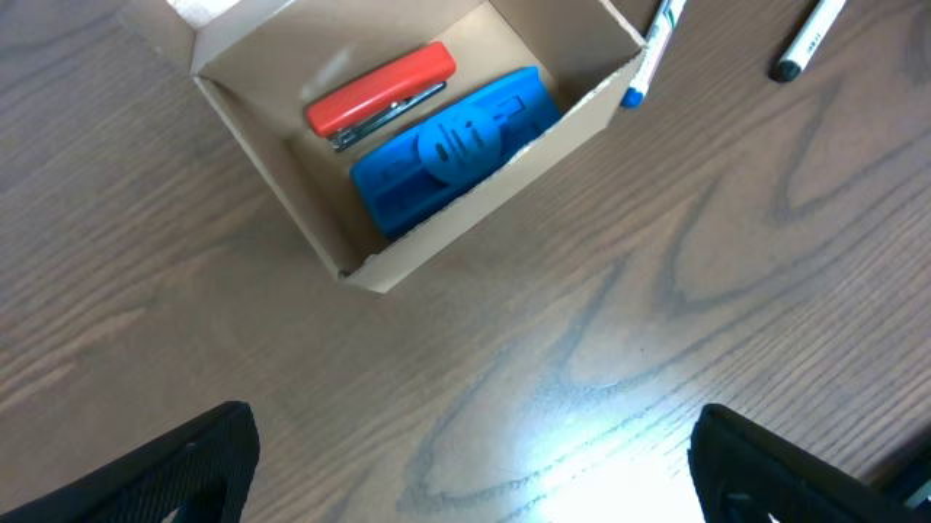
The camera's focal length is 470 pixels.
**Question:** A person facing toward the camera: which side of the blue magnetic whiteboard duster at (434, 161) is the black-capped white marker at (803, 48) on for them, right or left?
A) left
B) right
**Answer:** A)

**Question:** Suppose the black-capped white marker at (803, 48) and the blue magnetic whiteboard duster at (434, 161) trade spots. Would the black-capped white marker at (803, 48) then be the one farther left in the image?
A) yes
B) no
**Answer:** A)

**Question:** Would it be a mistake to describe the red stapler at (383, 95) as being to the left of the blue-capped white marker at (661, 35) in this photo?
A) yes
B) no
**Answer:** B)

